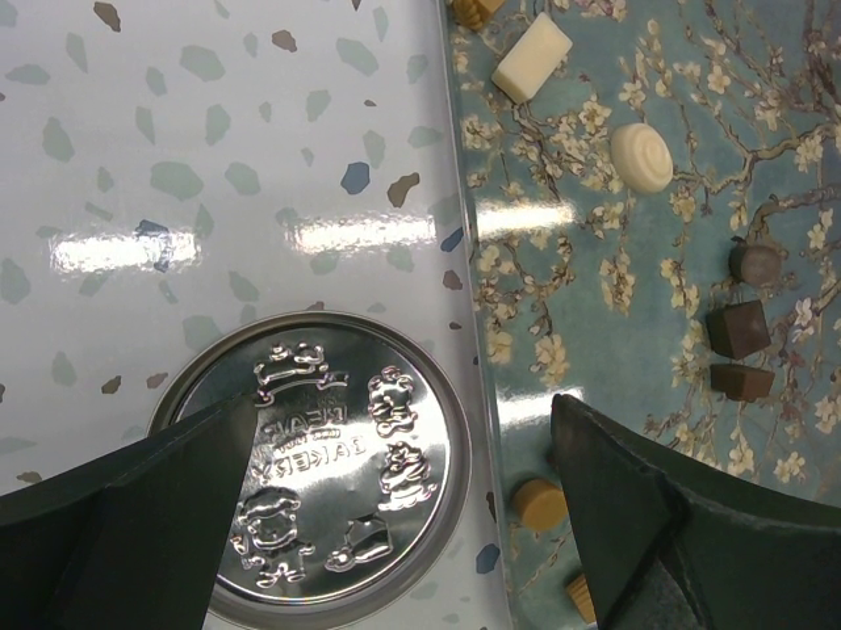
Depth estimate for the cream block, please. A rough figure will do. Depth: 9 in.
What would you say the width of the cream round located at (643, 158) is? A rough figure will do. 1 in
At what distance from the camera does the embossed silver lid appear? A rough figure will do. I'd say 9 in.
teleop here, will the cream block fit between the pads at 2 in open? Return a boolean. True
Give me the direct distance from the embossed silver lid located at (330, 474) to the tan round located at (539, 502). A rough figure will do. Just about 4 in.
